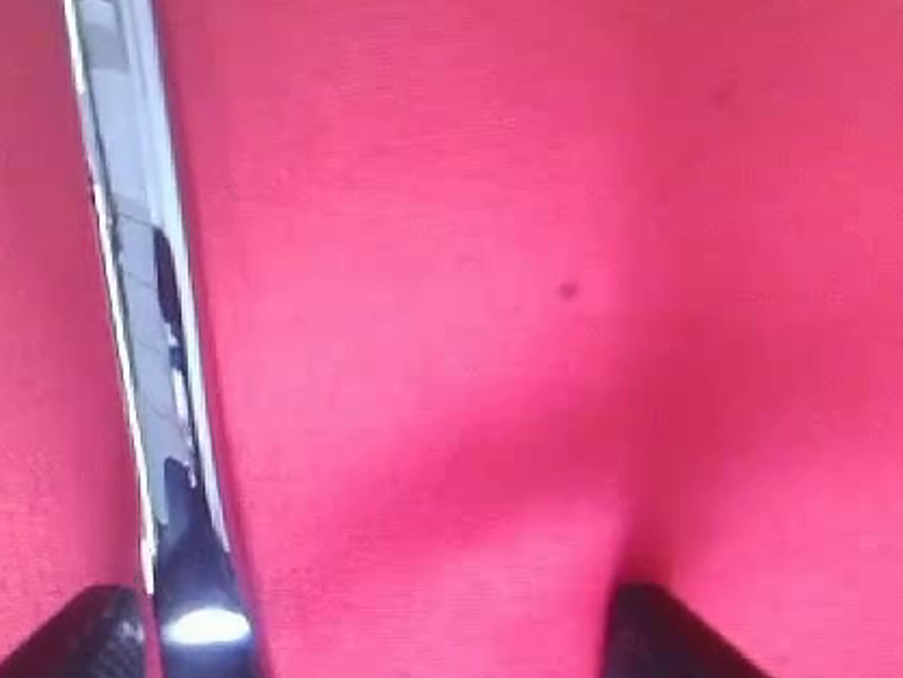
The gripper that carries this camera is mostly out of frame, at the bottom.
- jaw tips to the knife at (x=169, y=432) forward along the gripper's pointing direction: 0.4 inches
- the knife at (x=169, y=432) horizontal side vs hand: left
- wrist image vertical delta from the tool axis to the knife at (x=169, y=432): up 1.0 inches
